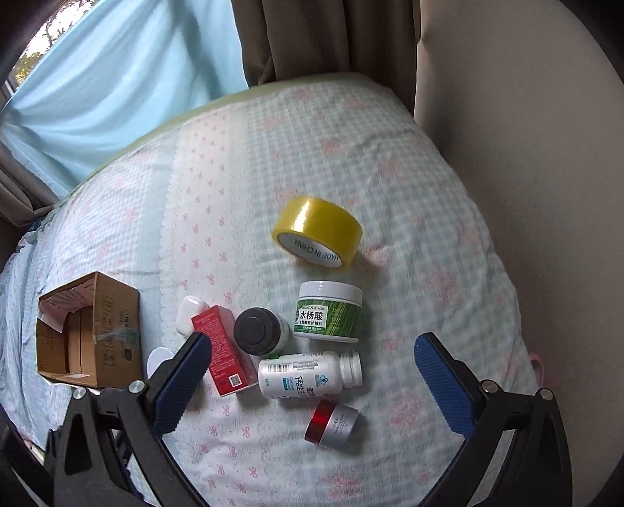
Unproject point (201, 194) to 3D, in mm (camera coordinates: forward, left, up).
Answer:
(371, 195, 126)

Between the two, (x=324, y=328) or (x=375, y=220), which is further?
(x=375, y=220)

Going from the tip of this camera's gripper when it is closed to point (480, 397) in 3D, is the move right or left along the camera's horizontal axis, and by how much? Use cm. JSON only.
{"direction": "right", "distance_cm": 5.8}

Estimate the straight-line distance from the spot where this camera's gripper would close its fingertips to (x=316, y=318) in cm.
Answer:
9.0

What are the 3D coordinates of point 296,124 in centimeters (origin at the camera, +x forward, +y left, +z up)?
(39.8, 3.1, 27.3)

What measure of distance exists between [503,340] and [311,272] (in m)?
0.27

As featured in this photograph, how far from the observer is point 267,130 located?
1.330 feet

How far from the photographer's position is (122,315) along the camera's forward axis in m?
0.27

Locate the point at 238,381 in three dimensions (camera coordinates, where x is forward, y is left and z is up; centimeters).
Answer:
(23.2, 8.2, -12.5)

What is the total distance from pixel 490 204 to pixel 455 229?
24.5 centimetres

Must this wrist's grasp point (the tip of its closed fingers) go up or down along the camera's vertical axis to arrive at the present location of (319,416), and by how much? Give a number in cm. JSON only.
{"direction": "down", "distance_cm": 11.1}

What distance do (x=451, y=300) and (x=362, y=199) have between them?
0.587 ft

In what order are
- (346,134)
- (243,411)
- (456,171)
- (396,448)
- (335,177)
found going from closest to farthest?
(396,448)
(243,411)
(335,177)
(346,134)
(456,171)

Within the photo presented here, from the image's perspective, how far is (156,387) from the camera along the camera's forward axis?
0.07 metres

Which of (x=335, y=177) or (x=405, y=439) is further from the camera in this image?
(x=335, y=177)

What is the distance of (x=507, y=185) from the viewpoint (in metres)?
0.34

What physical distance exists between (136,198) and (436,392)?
58.6 cm

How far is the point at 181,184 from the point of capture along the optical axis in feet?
1.28

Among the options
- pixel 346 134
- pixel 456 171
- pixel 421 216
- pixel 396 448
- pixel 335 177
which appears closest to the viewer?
pixel 396 448

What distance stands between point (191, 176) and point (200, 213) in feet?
0.35

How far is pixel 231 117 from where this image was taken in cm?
44.1

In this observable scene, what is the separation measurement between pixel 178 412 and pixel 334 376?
17.1 centimetres

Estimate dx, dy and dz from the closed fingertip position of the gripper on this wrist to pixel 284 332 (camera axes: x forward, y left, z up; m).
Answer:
(0.125, 0.033, -0.035)

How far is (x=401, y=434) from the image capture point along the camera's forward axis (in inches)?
8.23

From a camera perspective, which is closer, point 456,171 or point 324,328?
point 324,328

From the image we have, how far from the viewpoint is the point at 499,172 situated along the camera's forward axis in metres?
0.35

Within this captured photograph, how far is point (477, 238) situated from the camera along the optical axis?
0.28 m
